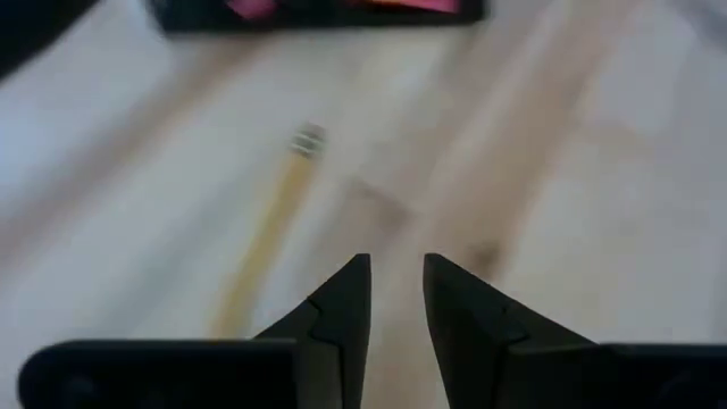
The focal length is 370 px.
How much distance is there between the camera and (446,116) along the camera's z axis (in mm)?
205

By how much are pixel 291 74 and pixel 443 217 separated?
0.123m

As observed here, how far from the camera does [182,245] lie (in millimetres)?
165

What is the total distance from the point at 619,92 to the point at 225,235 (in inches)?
9.29

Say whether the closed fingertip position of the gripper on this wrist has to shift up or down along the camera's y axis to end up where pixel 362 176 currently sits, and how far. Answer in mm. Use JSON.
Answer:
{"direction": "up", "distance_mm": 35}

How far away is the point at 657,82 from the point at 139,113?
303mm

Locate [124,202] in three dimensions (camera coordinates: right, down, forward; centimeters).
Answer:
(-11.5, -0.3, 17.4)

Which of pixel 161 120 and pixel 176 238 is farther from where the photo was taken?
pixel 161 120

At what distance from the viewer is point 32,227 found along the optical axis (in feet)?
0.545

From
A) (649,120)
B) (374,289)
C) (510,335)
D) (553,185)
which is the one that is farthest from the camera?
(649,120)

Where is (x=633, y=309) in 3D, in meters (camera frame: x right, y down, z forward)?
(0.116, 0.044, 0.158)

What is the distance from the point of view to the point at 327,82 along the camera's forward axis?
21.4 centimetres

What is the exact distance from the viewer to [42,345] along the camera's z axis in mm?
143

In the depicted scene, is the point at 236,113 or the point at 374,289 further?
the point at 236,113

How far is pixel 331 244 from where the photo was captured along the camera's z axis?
0.550 ft

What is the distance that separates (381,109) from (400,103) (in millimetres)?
12

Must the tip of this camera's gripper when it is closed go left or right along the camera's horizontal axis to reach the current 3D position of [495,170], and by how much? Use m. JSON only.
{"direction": "right", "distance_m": 0.057}

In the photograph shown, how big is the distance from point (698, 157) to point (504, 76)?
0.112 m

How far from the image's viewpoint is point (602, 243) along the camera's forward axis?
172 mm

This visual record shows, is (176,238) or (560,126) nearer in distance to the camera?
(176,238)

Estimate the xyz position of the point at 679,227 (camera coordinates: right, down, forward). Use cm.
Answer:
(15.3, 0.9, 17.7)

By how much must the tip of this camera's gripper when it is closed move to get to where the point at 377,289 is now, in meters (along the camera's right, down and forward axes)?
(-0.005, 0.016, 0.049)

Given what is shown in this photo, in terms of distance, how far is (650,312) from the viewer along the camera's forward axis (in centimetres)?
15.7

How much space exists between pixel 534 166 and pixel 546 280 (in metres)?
0.061

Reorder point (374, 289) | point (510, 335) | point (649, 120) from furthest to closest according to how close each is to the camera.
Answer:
point (649, 120) → point (374, 289) → point (510, 335)

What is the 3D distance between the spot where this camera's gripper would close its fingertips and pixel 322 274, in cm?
6.0

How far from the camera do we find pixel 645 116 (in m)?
0.209
